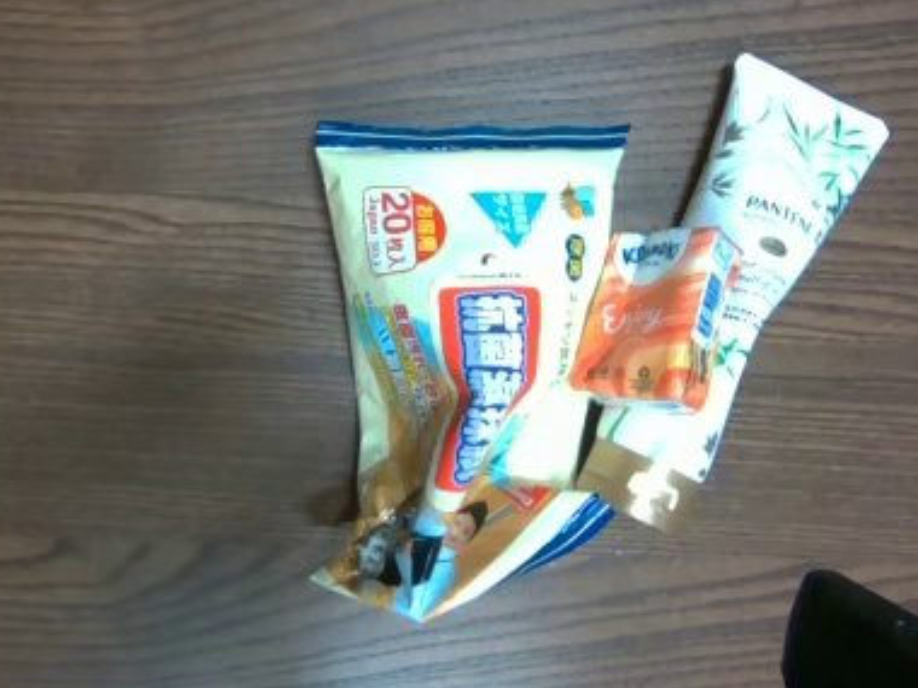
Input: Measuring the white Pantene tube at (796, 146)'s sideways offset from the gripper along the camera's left-to-right axis, is it negative or positive?
Output: positive
Input: Is the white Pantene tube at (796, 146) closest to the left or right edge of the photo?
Output: right
Input: A stop to keep the snack pouch at (472, 203) from being dragged toward the gripper should go on which side of the snack pouch at (472, 203), right or left, in the camera's view?
Output: left
Input: Would it be a mistake to describe the orange packet at (643, 360) as being to the left of the snack pouch at (472, 203) in this photo?
Output: yes
Input: Which half of the photo could be discarded by mistake without losing the orange packet at (643, 360), right or left?
Output: left
